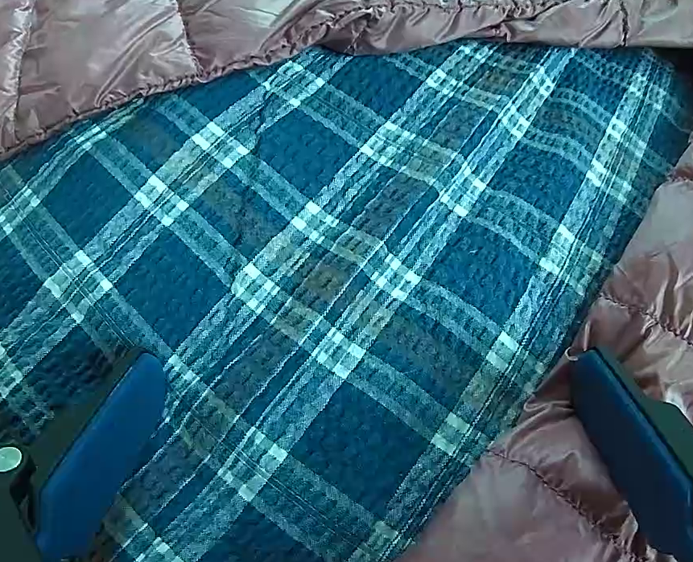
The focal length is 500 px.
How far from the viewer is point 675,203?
4.92 inches

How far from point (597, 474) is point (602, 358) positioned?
0.086 feet

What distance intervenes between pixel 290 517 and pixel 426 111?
0.121m

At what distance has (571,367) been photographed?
0.109m

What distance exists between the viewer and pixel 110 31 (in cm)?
14.1

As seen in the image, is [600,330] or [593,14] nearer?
[600,330]

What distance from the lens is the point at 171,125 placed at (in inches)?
5.58

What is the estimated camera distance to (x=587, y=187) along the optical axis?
13.8 cm

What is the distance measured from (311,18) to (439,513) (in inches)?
5.80

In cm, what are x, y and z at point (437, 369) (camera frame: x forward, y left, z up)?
(11.5, -2.1, -2.1)

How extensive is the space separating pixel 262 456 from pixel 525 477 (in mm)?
57

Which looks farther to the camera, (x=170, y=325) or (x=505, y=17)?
(x=505, y=17)

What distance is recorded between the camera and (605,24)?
0.155 metres

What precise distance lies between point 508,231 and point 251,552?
10.4 centimetres

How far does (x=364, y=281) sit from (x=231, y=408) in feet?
0.148

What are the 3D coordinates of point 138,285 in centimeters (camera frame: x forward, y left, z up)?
(12.2, 5.4, -0.2)

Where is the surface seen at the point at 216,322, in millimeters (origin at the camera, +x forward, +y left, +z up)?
(119, 32, -10)

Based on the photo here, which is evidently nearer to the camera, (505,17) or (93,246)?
(93,246)

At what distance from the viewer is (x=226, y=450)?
10.6 centimetres

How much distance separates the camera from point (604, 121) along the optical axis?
0.150 meters

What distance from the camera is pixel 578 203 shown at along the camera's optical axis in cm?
13.6
